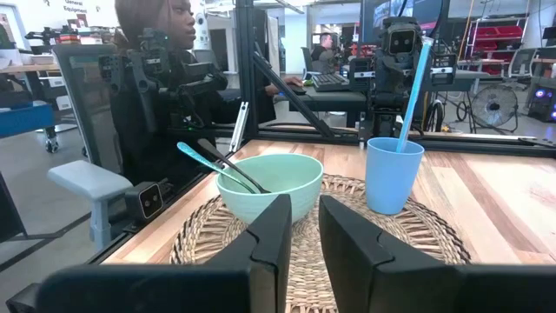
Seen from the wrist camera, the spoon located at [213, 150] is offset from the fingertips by 12.1cm to the left.
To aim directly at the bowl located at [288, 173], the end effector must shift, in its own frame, down.
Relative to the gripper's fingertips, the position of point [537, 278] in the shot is lower.
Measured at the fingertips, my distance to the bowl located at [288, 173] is 34.6cm.
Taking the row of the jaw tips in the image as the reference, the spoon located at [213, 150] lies above it.
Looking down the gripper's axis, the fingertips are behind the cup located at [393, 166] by 26.5cm.
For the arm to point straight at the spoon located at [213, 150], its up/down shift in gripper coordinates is 9.5cm down.
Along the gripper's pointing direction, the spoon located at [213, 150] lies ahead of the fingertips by 33.6cm.
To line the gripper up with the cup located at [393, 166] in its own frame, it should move 14.4cm to the right and 9.3cm down.
